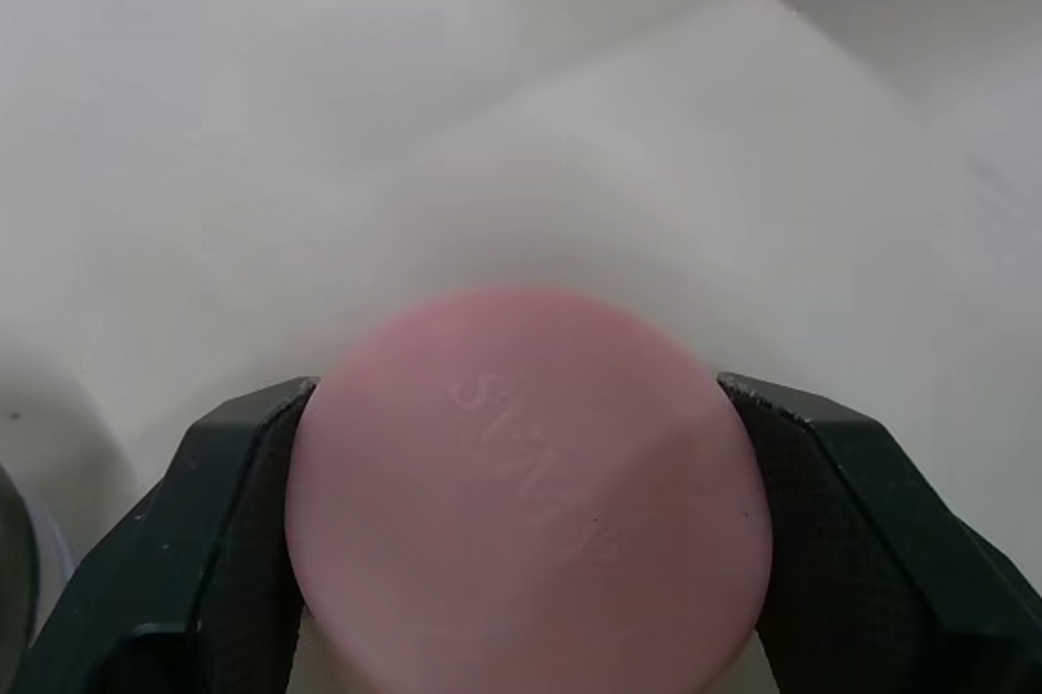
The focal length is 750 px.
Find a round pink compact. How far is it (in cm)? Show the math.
Pixel: (531, 523)
Opposite edges: (322, 627), (738, 419)
Size in pixels = sqrt((738 - 322)^2 + (627 - 419)^2) = 465 px
Actual size ≈ 4.9 cm
Distance from the camera = focal length * actual size / size in pixels = 750 * 4.9 / 465 = 7.9 cm
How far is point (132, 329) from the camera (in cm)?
11.6
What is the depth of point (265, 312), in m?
0.119
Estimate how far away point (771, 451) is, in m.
0.080
